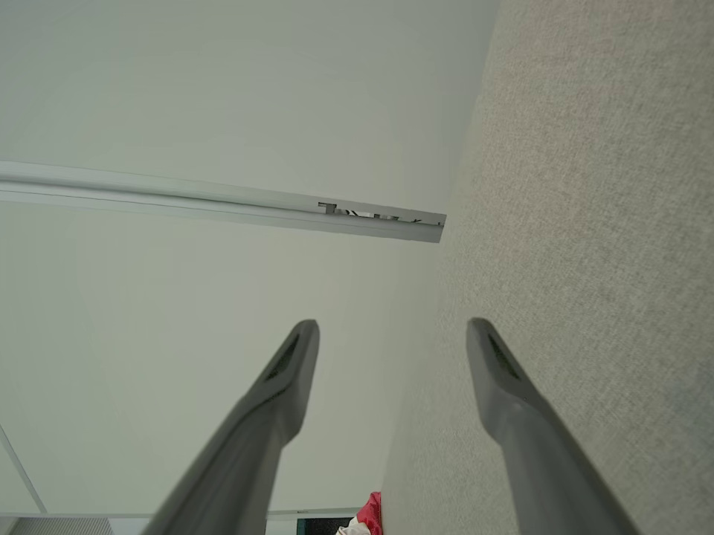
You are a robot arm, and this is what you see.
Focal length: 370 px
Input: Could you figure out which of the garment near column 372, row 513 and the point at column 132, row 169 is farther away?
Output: the point at column 132, row 169
